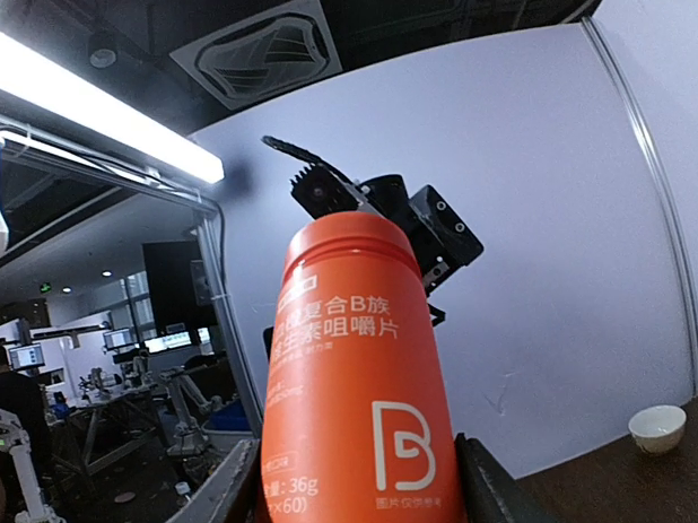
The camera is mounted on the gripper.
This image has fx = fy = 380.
The scene depth at point x=224, y=63 is 2150 millimeters.
The estimated depth of point x=141, y=415 from the camera is 3616 millimeters.
Of point x=48, y=444 and point x=624, y=36, the camera is farther from point x=48, y=444.
Between point x=332, y=101 and point x=376, y=513, the one that lies farther from the camera is point x=332, y=101.
The photo places point x=307, y=142 at a depth of 785 millimeters.
A string stretched from point x=332, y=101 to point x=141, y=415 would measure 4177 millimeters.
